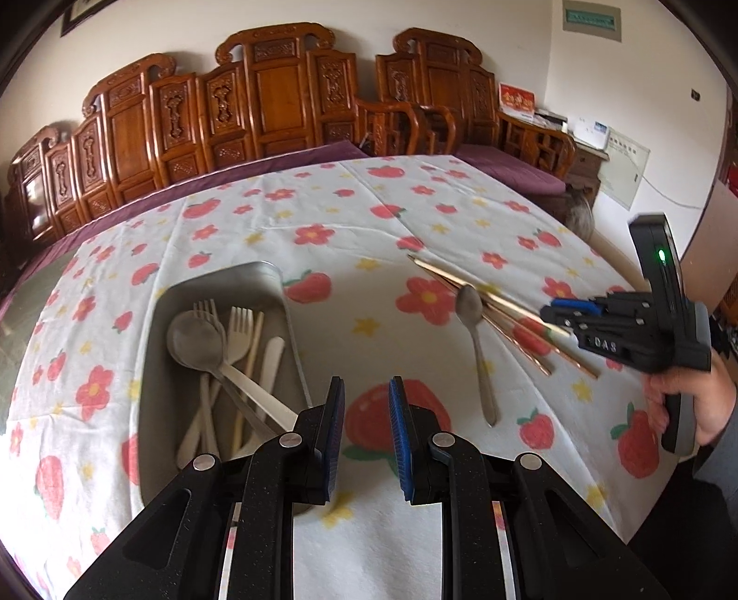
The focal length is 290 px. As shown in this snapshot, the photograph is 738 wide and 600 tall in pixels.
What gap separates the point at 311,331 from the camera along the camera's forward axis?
0.259 metres

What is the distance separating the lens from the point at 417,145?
28.98 inches

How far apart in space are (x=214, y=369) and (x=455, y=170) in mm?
637

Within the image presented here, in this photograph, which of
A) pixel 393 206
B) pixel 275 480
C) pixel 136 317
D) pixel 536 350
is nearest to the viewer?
pixel 275 480

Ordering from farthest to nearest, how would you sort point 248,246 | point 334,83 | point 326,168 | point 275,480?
point 334,83, point 326,168, point 248,246, point 275,480

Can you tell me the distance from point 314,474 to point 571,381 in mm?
258

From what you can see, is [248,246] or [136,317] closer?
[136,317]

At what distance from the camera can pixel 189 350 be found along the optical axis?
0.656ft

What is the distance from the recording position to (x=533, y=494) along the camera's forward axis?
1.96 inches

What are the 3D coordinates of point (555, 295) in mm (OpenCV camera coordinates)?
(232, -8, 303)

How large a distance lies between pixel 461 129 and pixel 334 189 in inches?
20.76

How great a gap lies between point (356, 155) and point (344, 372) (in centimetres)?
98.0

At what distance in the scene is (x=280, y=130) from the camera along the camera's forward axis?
1.038 m

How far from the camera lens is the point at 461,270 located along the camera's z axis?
1.071 feet

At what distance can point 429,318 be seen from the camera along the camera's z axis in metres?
0.272

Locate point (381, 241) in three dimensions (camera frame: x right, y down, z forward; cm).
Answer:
(1.6, -7.6, 36.6)

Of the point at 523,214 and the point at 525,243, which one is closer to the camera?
the point at 525,243

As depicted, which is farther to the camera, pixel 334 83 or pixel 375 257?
pixel 334 83

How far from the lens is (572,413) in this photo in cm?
19.2

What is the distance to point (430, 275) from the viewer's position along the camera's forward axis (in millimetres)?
319

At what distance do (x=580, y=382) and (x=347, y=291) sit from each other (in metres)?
0.258

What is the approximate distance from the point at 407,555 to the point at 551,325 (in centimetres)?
26.0

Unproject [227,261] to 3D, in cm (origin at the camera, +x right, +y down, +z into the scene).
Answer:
(-18.2, -5.1, 33.8)
